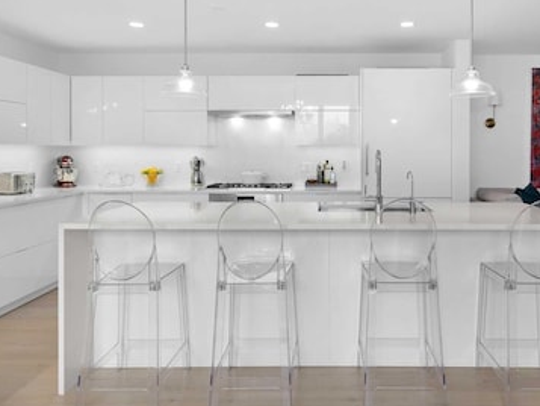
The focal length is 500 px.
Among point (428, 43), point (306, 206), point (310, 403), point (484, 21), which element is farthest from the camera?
point (428, 43)

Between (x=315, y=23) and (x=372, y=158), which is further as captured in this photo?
(x=372, y=158)

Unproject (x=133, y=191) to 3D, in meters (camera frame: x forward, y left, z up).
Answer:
(5.64, 1.45, 0.14)

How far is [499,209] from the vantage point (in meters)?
3.06

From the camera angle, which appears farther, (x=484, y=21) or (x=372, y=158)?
(x=372, y=158)

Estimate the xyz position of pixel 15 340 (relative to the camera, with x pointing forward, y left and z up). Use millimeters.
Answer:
(3776, 1721, -922)

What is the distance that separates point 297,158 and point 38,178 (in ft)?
9.38

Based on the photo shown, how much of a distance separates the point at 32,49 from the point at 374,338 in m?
4.74

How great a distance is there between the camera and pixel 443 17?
3898 millimetres

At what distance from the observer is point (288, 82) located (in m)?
5.39

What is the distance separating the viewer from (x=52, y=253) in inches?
195

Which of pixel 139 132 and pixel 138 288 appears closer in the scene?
pixel 138 288

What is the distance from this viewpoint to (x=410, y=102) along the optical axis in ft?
15.9

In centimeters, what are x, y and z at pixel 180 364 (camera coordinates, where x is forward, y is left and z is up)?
(316, 51, -95)

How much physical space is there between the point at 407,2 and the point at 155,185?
12.2 feet

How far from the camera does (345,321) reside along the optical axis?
120 inches

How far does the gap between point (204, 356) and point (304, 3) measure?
256 cm

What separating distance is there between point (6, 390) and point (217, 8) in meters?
2.87

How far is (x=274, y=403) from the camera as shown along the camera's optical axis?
2.67 m

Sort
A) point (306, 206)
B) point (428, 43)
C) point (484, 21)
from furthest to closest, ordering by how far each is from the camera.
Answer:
point (428, 43), point (484, 21), point (306, 206)

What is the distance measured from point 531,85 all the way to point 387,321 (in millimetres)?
3901

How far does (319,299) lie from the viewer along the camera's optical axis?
305cm

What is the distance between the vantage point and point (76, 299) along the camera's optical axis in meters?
3.03
